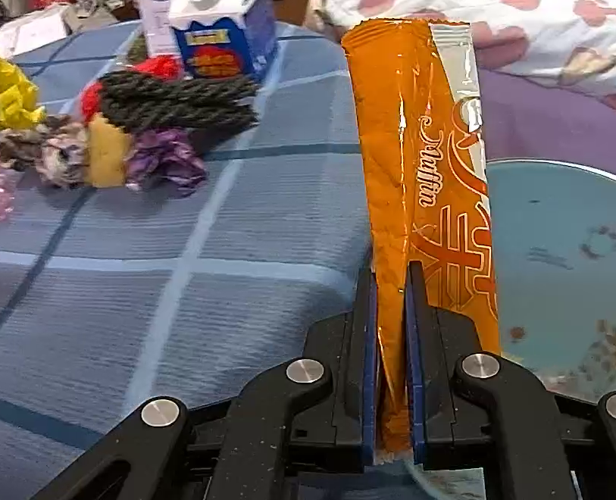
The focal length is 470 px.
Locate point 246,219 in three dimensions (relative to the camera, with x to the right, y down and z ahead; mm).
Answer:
(-34, -17, 261)

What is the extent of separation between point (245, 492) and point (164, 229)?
0.23 metres

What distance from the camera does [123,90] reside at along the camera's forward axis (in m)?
0.25

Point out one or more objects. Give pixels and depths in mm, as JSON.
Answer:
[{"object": "table", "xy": [101, 287], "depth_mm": 235}, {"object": "orange snack wrapper", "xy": [427, 181], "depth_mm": 128}]

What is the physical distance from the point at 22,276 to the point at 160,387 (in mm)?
133

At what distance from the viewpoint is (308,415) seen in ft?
0.26

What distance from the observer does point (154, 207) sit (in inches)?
11.27

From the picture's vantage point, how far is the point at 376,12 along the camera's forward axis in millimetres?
728

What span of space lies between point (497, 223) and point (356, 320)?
26.6 cm

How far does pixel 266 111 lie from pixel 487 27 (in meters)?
0.51

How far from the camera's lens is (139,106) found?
26.1 cm

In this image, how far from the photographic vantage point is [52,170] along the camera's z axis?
0.928ft

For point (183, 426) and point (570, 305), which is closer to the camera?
point (183, 426)

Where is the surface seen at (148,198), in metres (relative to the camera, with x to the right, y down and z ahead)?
(-0.105, -0.030, 0.293)

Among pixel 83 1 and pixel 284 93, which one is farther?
pixel 83 1

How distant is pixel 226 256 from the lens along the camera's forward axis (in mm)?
242

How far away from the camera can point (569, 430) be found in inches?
2.68

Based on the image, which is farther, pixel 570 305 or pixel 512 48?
pixel 512 48
